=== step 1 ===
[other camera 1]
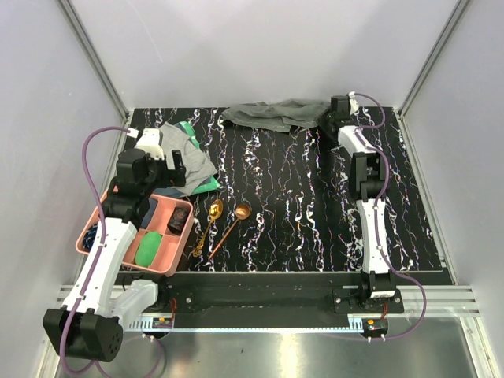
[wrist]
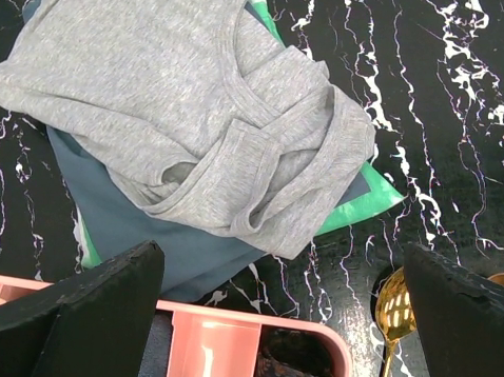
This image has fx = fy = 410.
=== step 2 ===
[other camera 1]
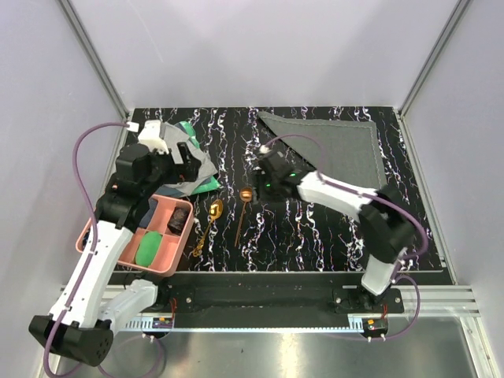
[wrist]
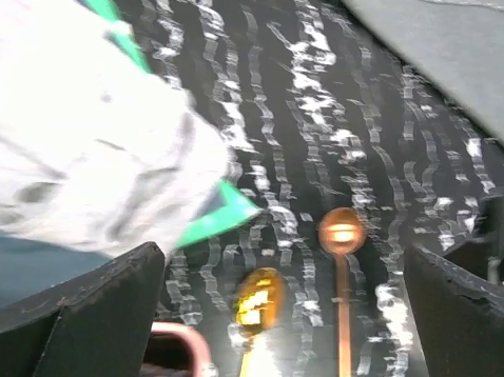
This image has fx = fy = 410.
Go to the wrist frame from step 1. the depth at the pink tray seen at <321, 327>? 274 mm
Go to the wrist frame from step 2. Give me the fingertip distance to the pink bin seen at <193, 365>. 210 mm
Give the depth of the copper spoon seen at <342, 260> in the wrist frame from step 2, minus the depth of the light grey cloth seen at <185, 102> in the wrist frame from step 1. 96 mm
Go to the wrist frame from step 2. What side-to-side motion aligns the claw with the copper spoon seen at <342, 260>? Right: 56 mm
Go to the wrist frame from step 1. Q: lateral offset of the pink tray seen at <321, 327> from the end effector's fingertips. Right: 22 mm
